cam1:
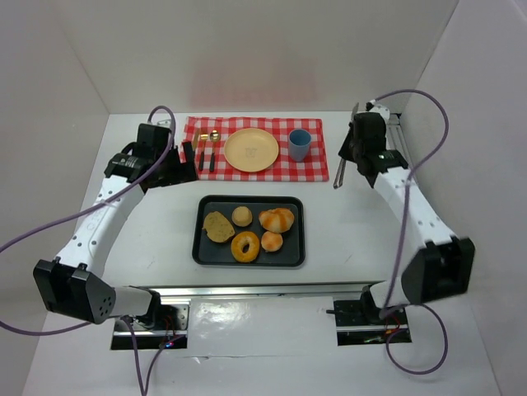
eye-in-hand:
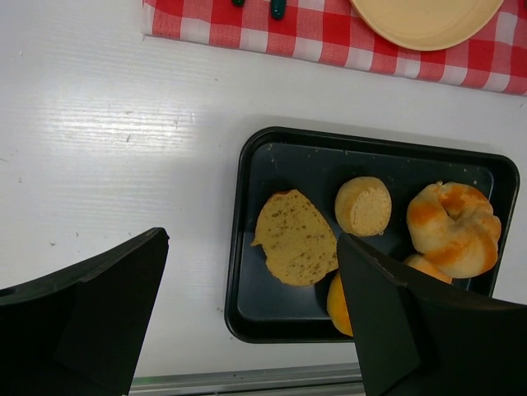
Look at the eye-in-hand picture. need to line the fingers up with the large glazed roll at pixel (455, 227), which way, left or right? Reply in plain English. For the large glazed roll at pixel (455, 227), it's right.
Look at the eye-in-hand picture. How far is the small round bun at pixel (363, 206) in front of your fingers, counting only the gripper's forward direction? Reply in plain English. Roughly 131 millimetres.
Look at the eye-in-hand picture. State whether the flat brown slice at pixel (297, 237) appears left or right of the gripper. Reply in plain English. The flat brown slice at pixel (297, 237)? right.
